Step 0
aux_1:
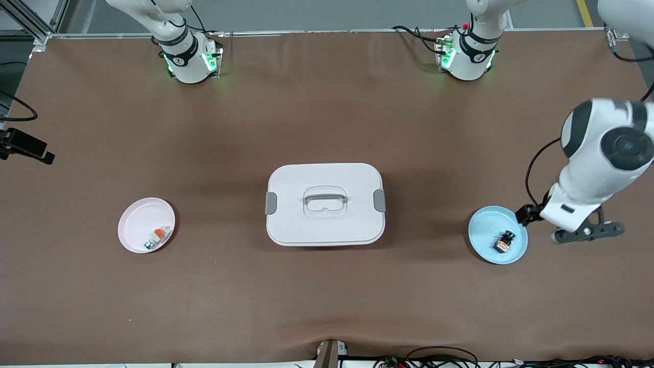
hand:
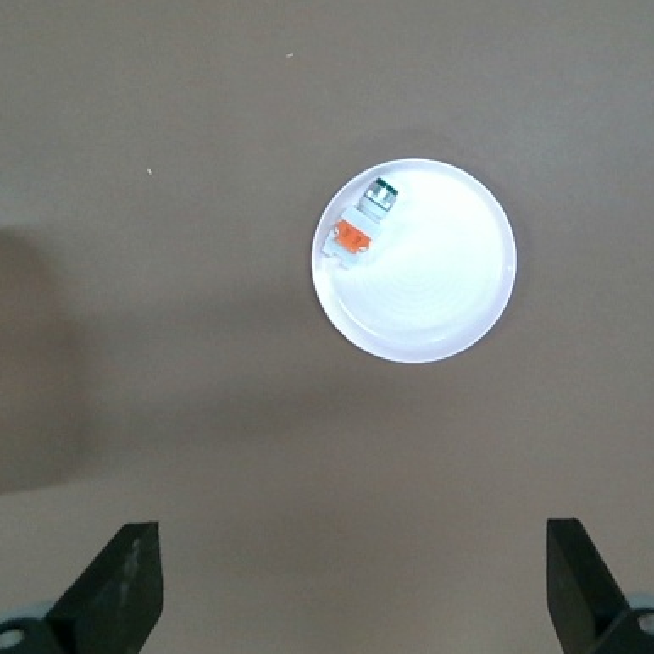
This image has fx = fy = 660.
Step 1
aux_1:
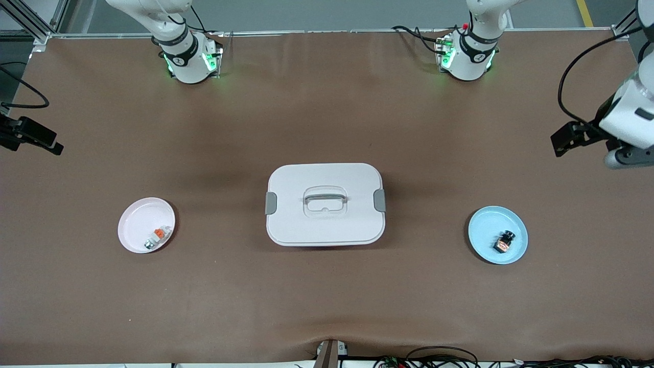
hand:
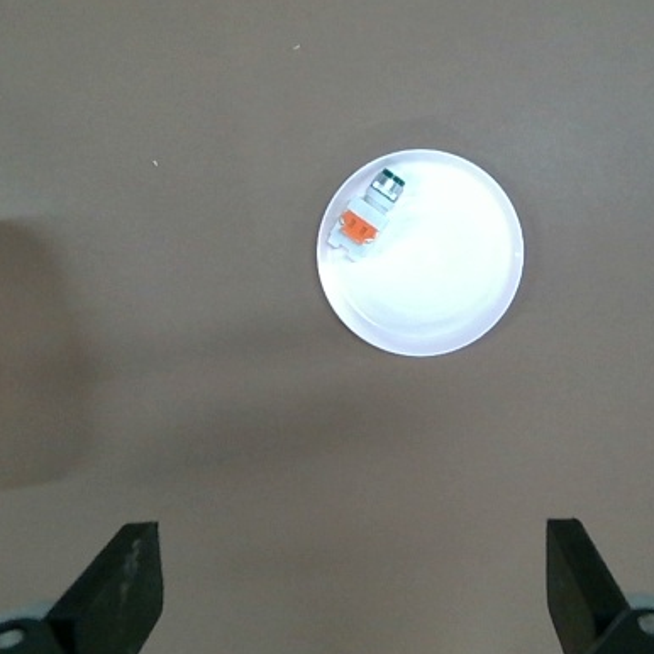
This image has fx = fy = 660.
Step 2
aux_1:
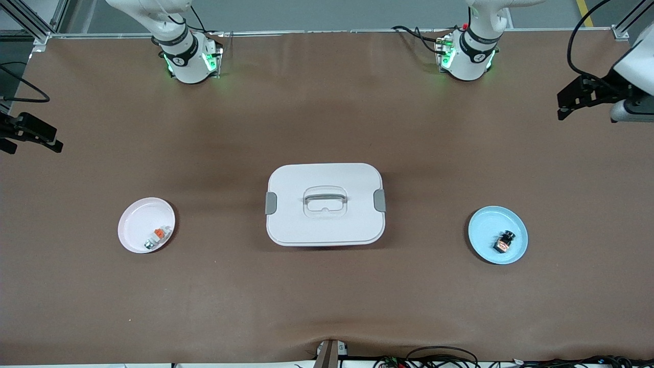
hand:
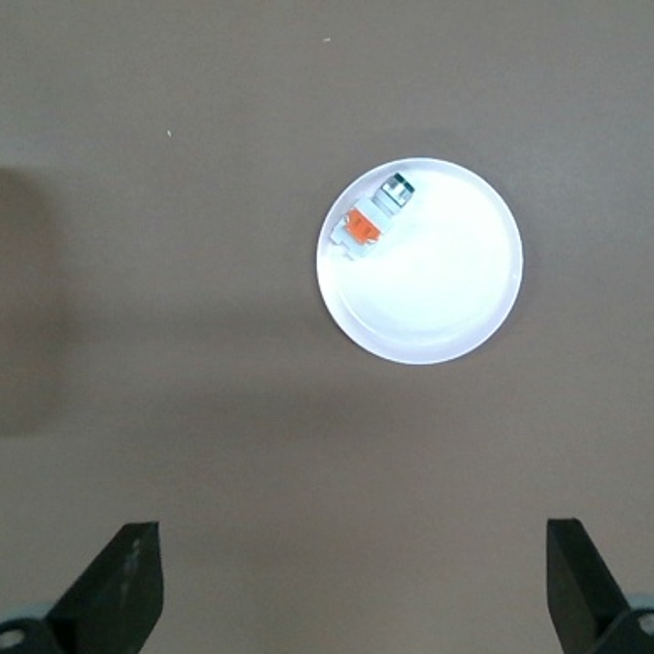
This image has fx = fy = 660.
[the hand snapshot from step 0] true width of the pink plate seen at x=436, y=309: 188 mm.
